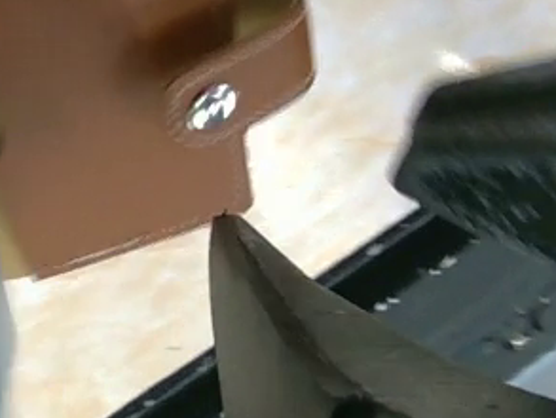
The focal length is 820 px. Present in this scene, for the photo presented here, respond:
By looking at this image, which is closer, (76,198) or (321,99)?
(76,198)

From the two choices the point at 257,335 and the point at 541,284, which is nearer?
the point at 257,335

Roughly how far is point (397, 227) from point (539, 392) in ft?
0.614

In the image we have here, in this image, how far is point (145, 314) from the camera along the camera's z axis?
24.4 cm

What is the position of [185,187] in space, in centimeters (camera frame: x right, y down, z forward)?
(-2.2, -0.5, 19.4)

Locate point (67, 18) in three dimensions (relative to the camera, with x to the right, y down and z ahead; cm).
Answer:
(-4.0, -3.6, 15.1)

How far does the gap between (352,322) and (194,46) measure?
0.282 feet

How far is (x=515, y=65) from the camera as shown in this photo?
10.2 cm

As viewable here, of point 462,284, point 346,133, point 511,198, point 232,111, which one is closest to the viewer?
point 511,198

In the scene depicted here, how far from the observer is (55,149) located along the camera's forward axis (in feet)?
0.561

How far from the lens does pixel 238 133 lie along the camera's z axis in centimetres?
19.0

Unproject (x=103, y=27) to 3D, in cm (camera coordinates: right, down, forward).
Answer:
(-3.4, -3.5, 15.6)

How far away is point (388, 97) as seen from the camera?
0.244 meters

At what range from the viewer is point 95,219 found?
0.624ft

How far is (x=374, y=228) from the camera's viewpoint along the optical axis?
0.283m

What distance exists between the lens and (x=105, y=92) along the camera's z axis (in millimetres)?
166

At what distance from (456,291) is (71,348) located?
0.161m

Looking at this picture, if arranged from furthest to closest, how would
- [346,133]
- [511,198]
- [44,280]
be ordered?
[346,133], [44,280], [511,198]

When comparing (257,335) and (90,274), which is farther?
(90,274)

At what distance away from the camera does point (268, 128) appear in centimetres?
22.3

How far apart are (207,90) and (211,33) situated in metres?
0.013

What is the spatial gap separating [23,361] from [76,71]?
4.02 inches

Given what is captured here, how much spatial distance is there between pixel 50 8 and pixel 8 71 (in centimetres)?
1.6
